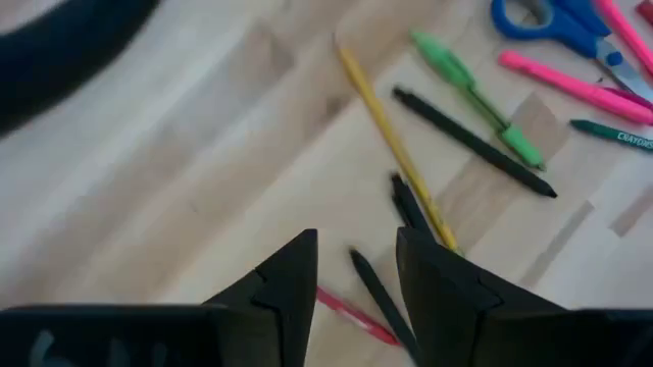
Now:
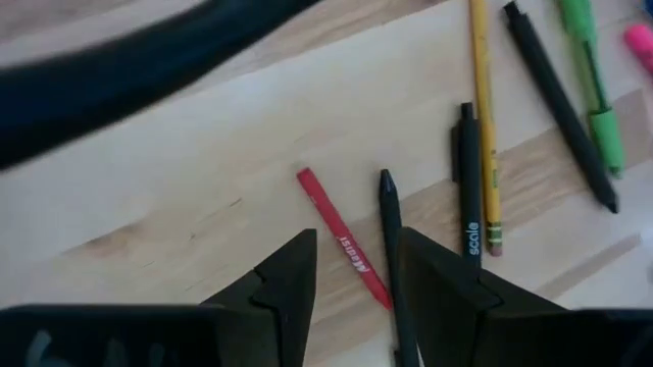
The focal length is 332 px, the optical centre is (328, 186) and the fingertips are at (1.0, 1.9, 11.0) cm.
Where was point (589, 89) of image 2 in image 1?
[487, 115]
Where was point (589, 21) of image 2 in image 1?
[463, 71]
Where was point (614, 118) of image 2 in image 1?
[518, 129]
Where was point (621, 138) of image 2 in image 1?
[531, 139]
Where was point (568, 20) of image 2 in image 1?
[448, 76]
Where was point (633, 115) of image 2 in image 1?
[535, 116]
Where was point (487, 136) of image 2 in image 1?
[419, 189]
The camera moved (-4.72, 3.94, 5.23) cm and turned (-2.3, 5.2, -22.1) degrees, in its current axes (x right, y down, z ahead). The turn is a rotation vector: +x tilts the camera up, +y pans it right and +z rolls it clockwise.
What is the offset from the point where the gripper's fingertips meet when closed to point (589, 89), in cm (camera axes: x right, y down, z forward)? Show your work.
In image 1: (487, 115)
Lens distortion: small
With the camera's turn undone = (487, 115) rotated by (2.3, -5.2, 22.1) degrees = (470, 162)
Disparity in x = 470 - 589 = -119 px
Pixels from centre = 470 - 328 = 142 px
Depth = (focal length × move right - pixels from centre × move ahead) / disparity = (332 × (-4.72) - 142 × 5.23) / (-119) = (-1567.04 - 742.66) / (-119) = -2309.7 / (-119) = 19.4 cm
Right of the camera ≈ 15.5 cm
Down from the camera ≈ -5.8 cm
Offset = (right, down, depth) - fingertips = (15.5, -5.8, 19.4) - (1.0, 1.9, 11.0) = (14.5, -7.7, 8.4) cm
Would the fingertips close on that exact spot? no
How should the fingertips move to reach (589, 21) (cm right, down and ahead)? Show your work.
In image 1: (463, 71)
Lens distortion: small
With the camera's turn undone = (463, 71) rotated by (2.3, -5.2, 22.1) degrees = (465, 113)
Disparity in x = 465 - 589 = -124 px
Pixels from centre = 465 - 328 = 137 px
Depth = (focal length × move right - pixels from centre × move ahead) / disparity = (332 × (-4.72) - 137 × 5.23) / (-124) = (-1567.04 - 716.51) / (-124) = -2283.55 / (-124) = 18.4 cm
Right of the camera ≈ 14.6 cm
Down from the camera ≈ -9.2 cm
Offset = (right, down, depth) - fingertips = (14.6, -9.2, 18.4) - (1.0, 1.9, 11.0) = (13.6, -11.1, 7.4) cm
Would the fingertips close on that exact spot? no
